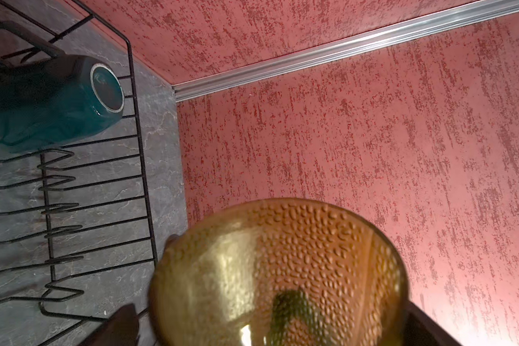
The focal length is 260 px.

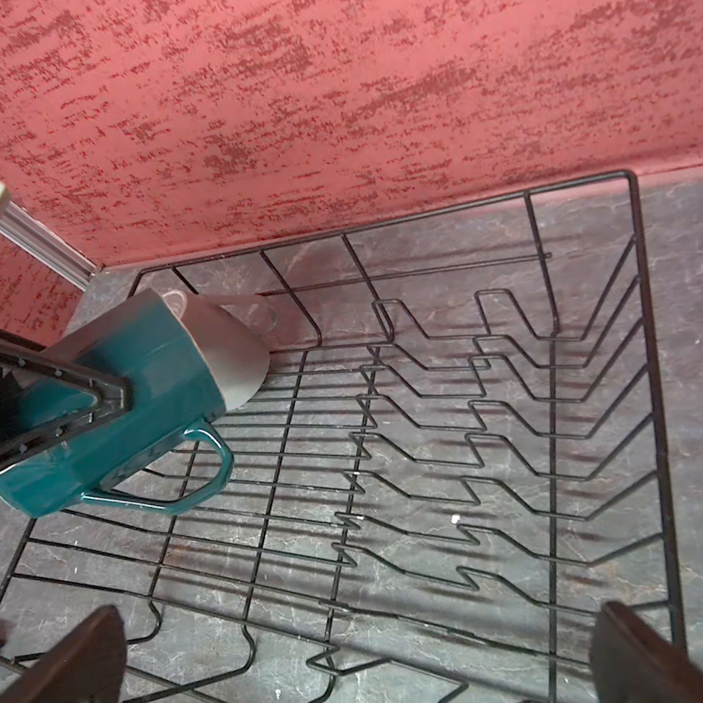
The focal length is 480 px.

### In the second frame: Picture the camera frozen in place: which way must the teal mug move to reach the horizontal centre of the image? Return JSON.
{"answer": "right"}

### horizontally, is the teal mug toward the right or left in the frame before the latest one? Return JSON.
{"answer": "left"}

